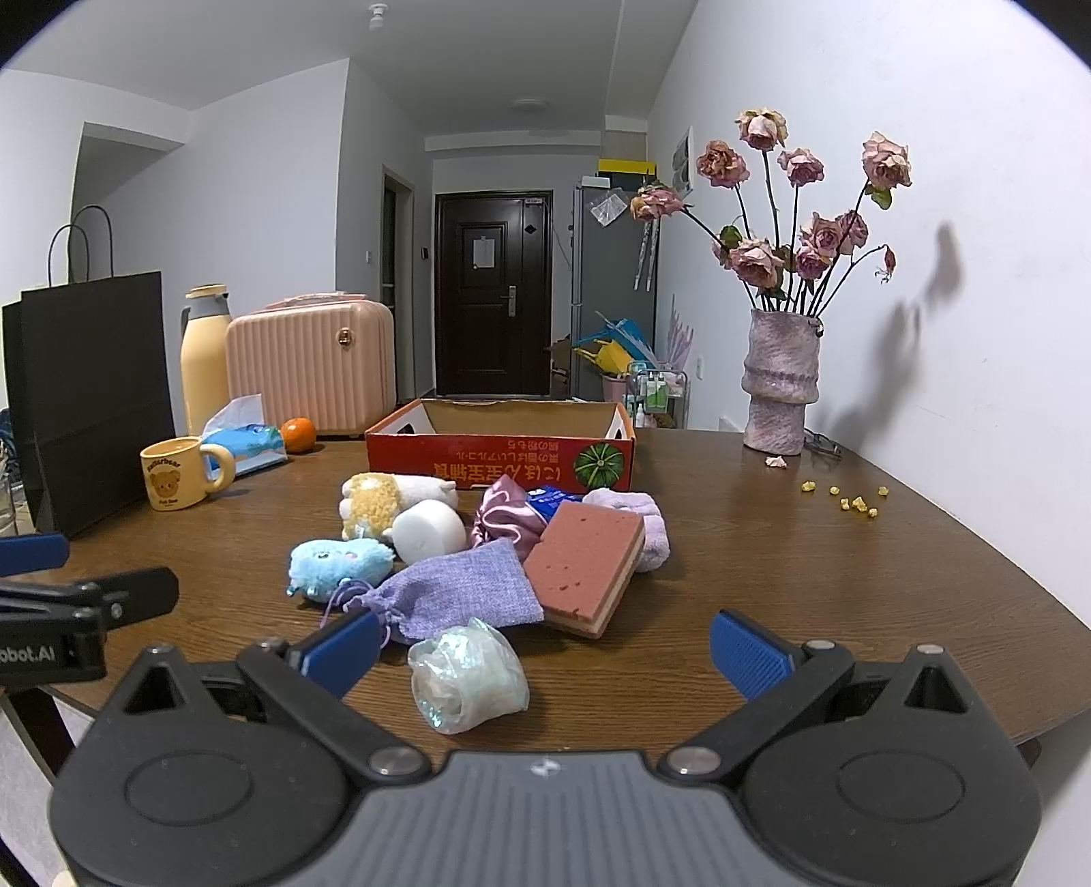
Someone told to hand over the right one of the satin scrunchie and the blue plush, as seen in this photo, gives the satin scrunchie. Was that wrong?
no
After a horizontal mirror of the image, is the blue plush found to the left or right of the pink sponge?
right
